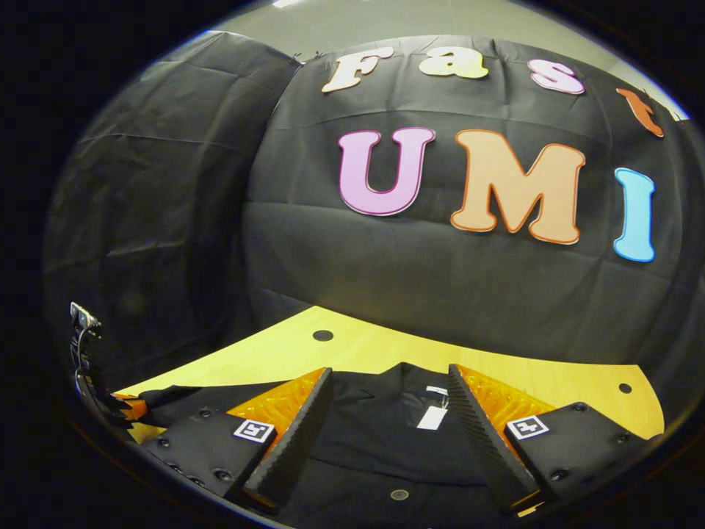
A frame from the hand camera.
Pixel column 553, row 306 is how far from the white neck label at column 430, row 417 (centimetres)? Round it. Return JSON.
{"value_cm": 45}
Pixel column 377, row 228 is how far from pixel column 522, row 178 (centimetres)? Round it. Return JSON.
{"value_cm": 43}
Pixel column 376, row 393 is how far from pixel column 252, row 128 (centimetres)? Round it. Return JSON.
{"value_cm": 114}
Pixel column 479, row 252 is how far from pixel column 509, row 356 (centimetres)? Round it. Return JSON.
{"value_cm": 33}
Work out how far the white neck label at column 430, row 417 is from the camera's viewpoint. (in centimetres) Round it. Return JSON.
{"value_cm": 31}
Which has the larger depth value, pixel column 377, row 228 or pixel column 252, row 128? Return JSON.
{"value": "pixel column 252, row 128"}
Find the distance between pixel column 522, row 178 and the camera. (in centimetres) Round it. Return JSON.
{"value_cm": 46}
How do pixel column 376, row 393 and pixel column 553, row 306 compare, which is closer to the camera? Return JSON.
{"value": "pixel column 376, row 393"}
